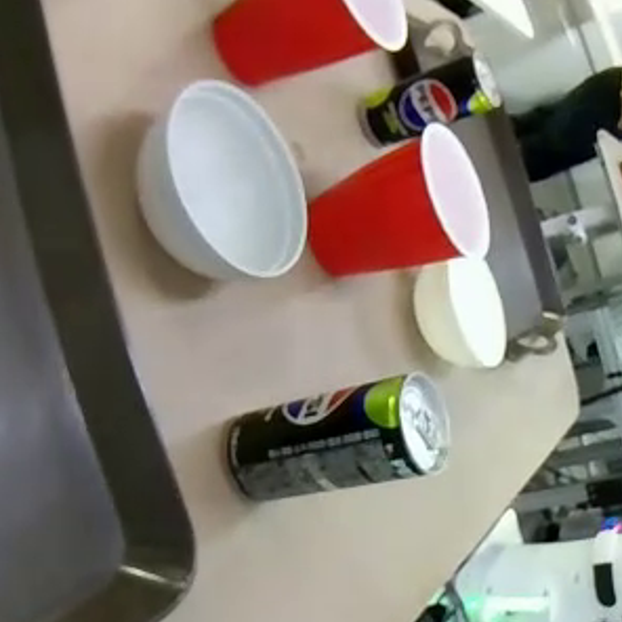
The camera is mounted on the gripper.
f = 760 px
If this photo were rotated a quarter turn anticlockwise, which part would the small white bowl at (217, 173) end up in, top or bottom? Bottom
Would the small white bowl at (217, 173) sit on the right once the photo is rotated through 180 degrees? Yes
